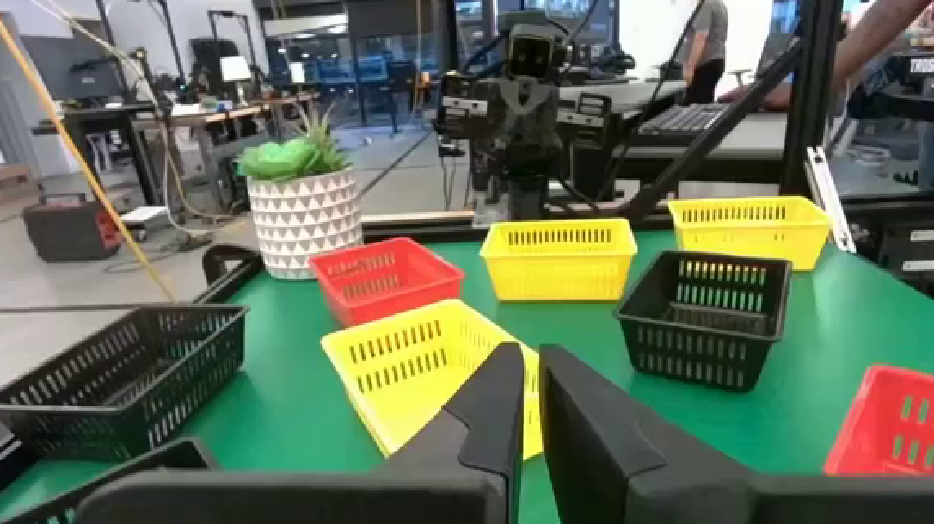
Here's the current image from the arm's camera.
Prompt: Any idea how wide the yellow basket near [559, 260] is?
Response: Best guess: 0.142 m.

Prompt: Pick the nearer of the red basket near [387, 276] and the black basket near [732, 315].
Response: the black basket

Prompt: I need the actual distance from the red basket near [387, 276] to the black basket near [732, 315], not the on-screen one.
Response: Close to 0.361 m.

